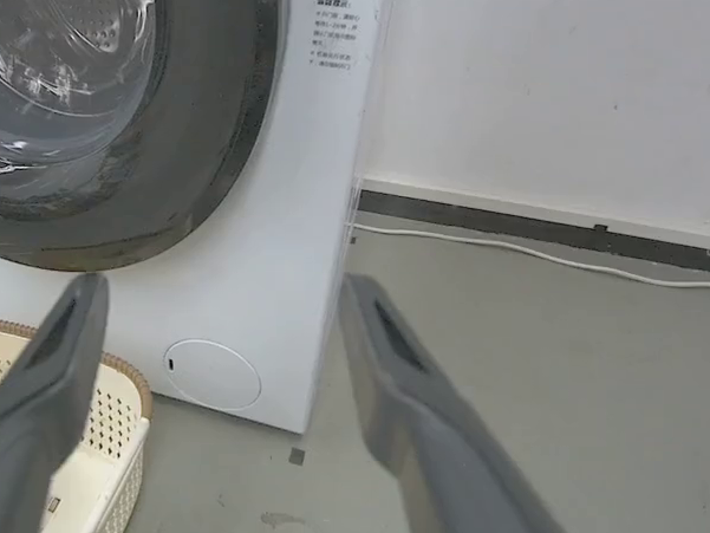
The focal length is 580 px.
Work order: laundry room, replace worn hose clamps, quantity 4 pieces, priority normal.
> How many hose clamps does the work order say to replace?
The work order says to replace 4 hose clamps.
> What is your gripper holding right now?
Nothing
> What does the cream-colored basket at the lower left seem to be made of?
The basket seems to be made of plastic.
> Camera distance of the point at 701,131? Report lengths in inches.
38.0 inches
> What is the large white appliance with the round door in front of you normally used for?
Washing clothes
